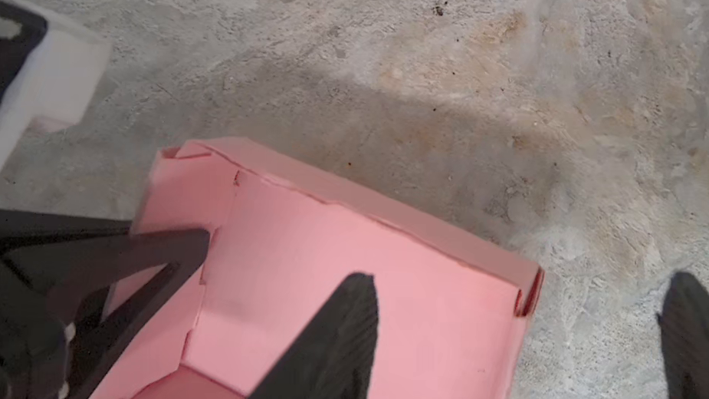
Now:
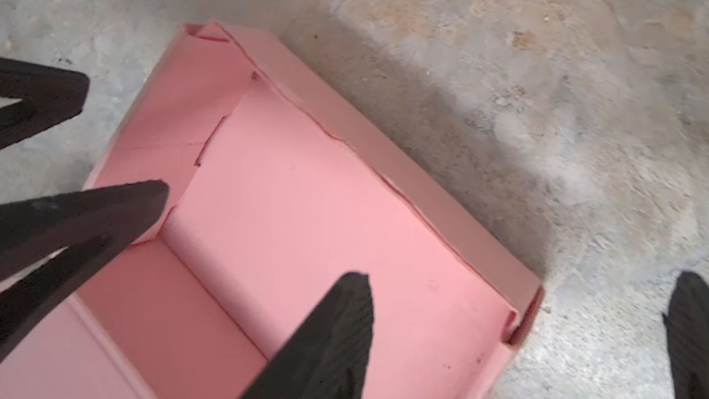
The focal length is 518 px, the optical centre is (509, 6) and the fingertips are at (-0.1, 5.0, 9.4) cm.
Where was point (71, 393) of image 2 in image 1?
out of view
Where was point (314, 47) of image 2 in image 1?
[349, 173]
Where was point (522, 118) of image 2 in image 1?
[527, 200]
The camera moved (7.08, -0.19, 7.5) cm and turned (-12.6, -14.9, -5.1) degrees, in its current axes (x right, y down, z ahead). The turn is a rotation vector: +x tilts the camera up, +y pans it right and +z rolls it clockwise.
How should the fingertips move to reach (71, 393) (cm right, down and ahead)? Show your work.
Match in image 1: out of view, so can't triangulate
Depth by eye ~ 18.5 cm
Right of the camera ~ -15.7 cm
Down from the camera ~ 12.9 cm
From the fingertips = (right, down, depth) - fingertips = (-15.7, 12.9, 18.5) - (-0.1, 5.0, 9.4) = (-15.6, 7.9, 9.1) cm
Between the fingers? no
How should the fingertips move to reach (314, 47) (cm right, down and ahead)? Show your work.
Match in image 1: (349, 173)
Lens distortion: small
Corrected for the turn = (349, 173) rotated by (12.6, 14.9, 5.1) degrees = (484, 41)
Parallax in x = 484 - 314 = 170 px
Pixels from centre = 484 - 509 = -25 px
Depth = (focal length * move right - pixels from centre * move ahead) / parallax = (518 * 7.08 - (-25) * 7.5) / 170 = (3667.44 - (-187.5)) / 170 = 3854.94 / 170 = 22.7 cm
Right of the camera = (x - centre x) * depth / focal length = (314 - 509) * 22.7 / 518 = -8.5 cm
Down from the camera = (y - centre y) * depth / focal length = (47 - 6) * 22.7 / 518 = 1.8 cm
From the fingertips = (right, down, depth) - fingertips = (-8.5, 1.8, 22.7) - (-0.1, 5.0, 9.4) = (-8.4, -3.2, 13.3) cm
Between the fingers? no
